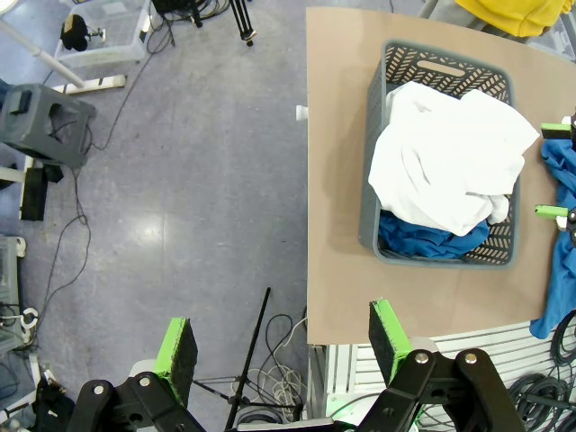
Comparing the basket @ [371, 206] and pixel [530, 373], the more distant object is pixel [530, 373].
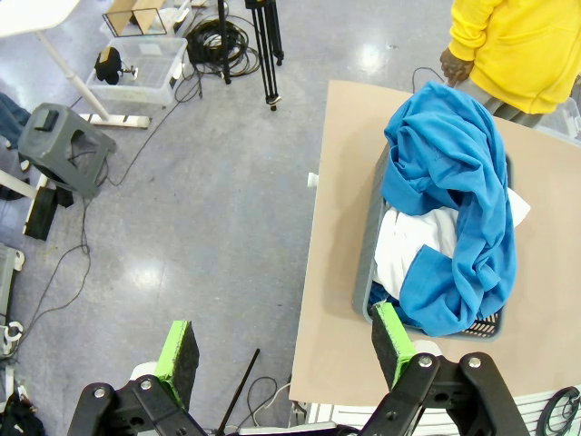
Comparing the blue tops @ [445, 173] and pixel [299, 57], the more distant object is pixel [299, 57].
